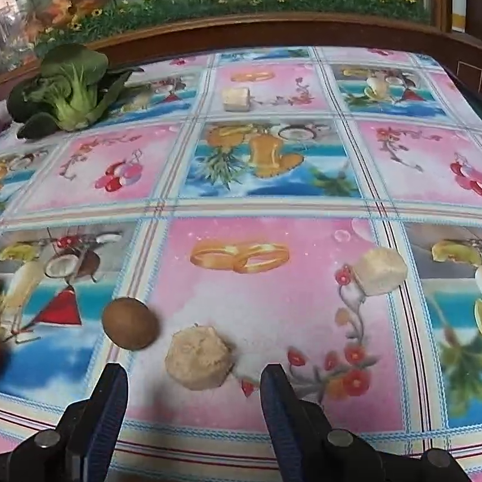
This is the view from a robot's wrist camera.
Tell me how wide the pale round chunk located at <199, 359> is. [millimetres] Side to side, the width of the pale round chunk located at <199, 359> is about 28 millimetres.
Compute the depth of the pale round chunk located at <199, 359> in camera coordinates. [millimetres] Seen from the camera, the pale round chunk located at <199, 359> lies at a depth of 138 millimetres.
